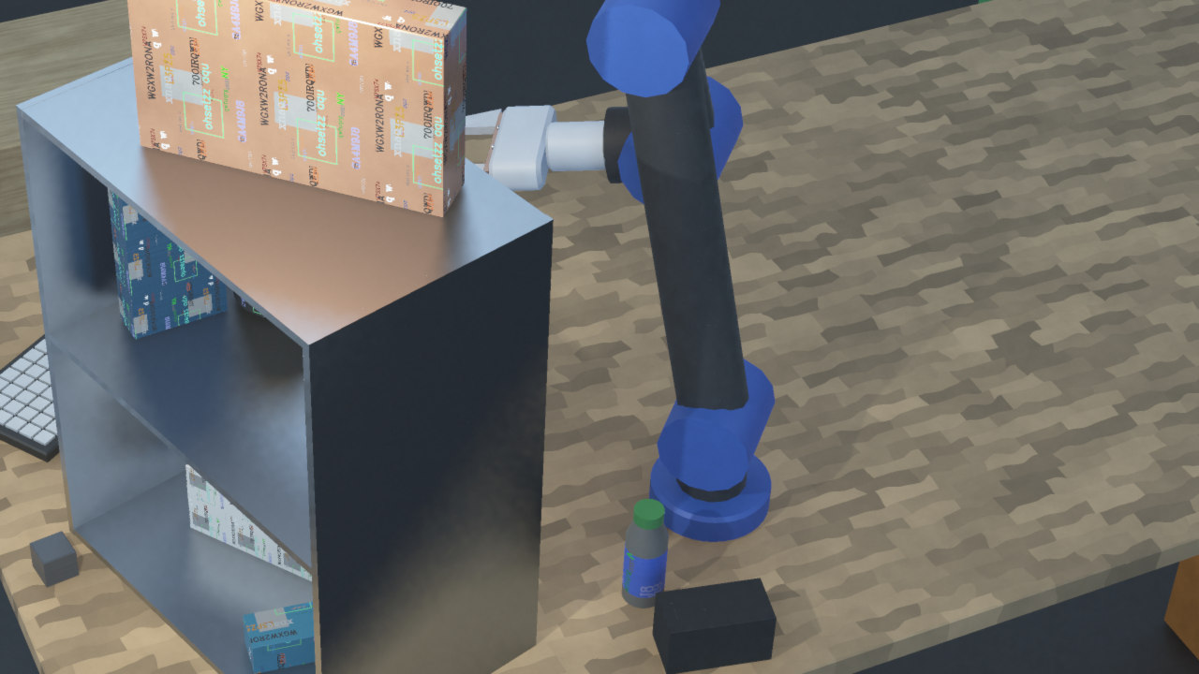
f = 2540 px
Input: Say the depth of the spot at column 390, row 598.
Options: 1.20 m | 2.27 m | 0.63 m
Output: 2.27 m
Input: Using depth, how far is the bottle at column 644, row 554 from the box at column 310, row 92?
Options: 0.30 m | 0.63 m
Output: 0.63 m
Input: The cube at column 54, row 559 from the spot at column 56, row 153, distance?
Options: 1.78 m | 0.89 m | 0.44 m
Output: 0.44 m
Input: Next, the distance between the spot at column 27, row 286 and the spot at column 738, row 439.
Options: 0.20 m | 0.88 m | 0.09 m | 0.41 m
Output: 0.88 m
Input: What's the camera's distance to the bottle at column 644, row 554?
Options: 4.87 m | 2.49 m
Output: 2.49 m
Input: From the camera, how far is the cube at column 54, row 559?
Options: 5.45 m | 2.50 m | 11.88 m
Output: 2.50 m
Input: hey which is further back, the spot at column 201, row 65 or the spot at column 96, row 392
Options: the spot at column 96, row 392 | the spot at column 201, row 65
Output: the spot at column 96, row 392
Input: Is the box at column 310, row 92 more than 5 m from where the picture was taken?
Options: Yes | No
Output: No
